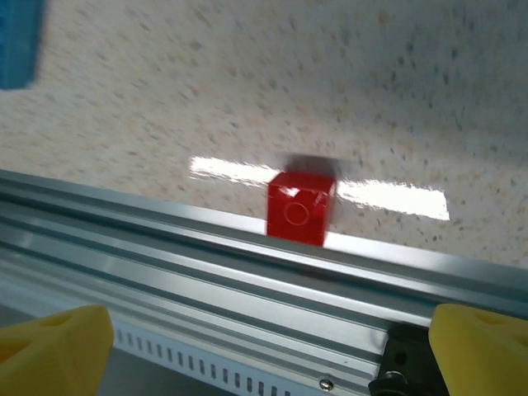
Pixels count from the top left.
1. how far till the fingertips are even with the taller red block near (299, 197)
3 inches.
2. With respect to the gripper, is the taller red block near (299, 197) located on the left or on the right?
Right, I think.
